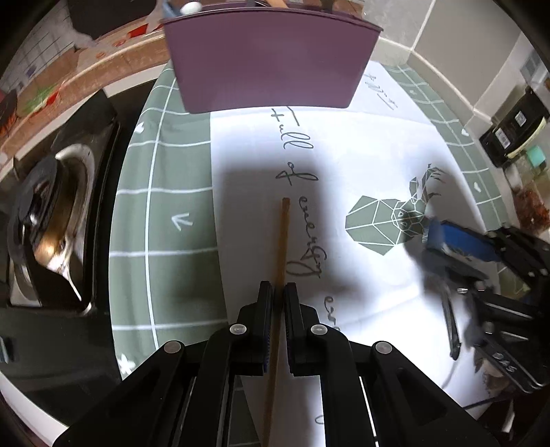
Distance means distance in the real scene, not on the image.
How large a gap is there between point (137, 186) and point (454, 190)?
31.5 centimetres

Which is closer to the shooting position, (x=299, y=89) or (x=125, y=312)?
(x=125, y=312)

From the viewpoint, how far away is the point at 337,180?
163 mm

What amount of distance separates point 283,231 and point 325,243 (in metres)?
0.031

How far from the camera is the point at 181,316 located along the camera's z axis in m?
0.115

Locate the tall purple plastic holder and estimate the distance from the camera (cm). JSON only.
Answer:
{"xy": [268, 65], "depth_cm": 14.0}

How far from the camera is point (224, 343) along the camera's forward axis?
71 mm

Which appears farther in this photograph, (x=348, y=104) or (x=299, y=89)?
(x=348, y=104)

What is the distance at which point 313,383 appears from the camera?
110 mm

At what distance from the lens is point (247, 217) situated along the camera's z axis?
14.6 cm

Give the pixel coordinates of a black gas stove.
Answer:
(45,220)

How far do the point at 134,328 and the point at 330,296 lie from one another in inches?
5.02

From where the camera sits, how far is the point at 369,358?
6.6 centimetres

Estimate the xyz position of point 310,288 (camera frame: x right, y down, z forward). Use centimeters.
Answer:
(2.2, 3.6, 13.2)

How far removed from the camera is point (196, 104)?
6.55 inches

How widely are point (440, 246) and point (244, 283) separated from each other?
5.24 inches

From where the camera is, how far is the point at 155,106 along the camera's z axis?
16.0 centimetres

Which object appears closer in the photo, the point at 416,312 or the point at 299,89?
the point at 416,312

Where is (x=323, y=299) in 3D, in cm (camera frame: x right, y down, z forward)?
(3.1, 4.3, 13.0)
